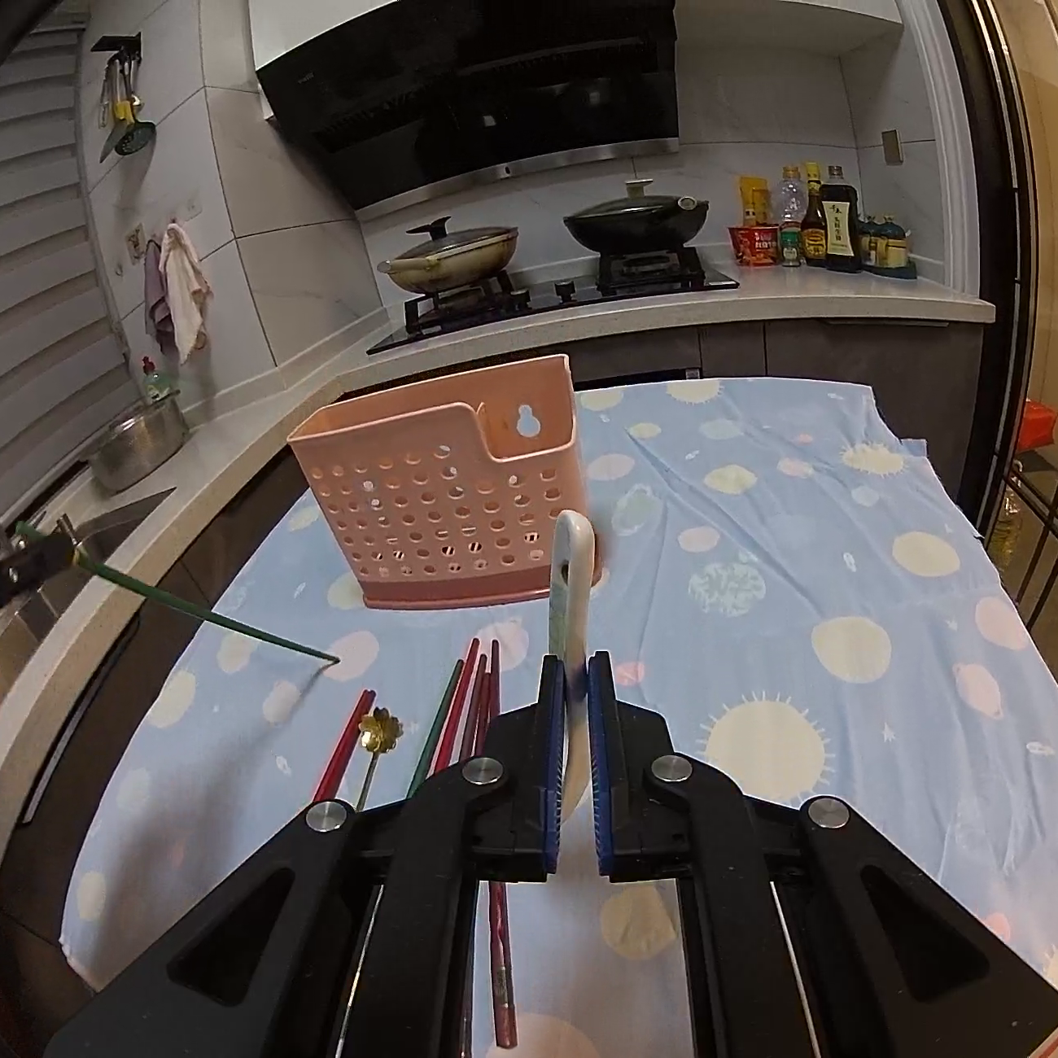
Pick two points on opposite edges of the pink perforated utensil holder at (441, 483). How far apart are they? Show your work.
Physical size ≈ 16.0 cm
Edge pixels: (424, 381), (466, 606)
Size in pixels = √((466 - 424)² + (606 - 381)²) = 229 px
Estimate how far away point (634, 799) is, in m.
0.07
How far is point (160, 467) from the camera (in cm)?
73.1
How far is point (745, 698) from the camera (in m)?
0.25
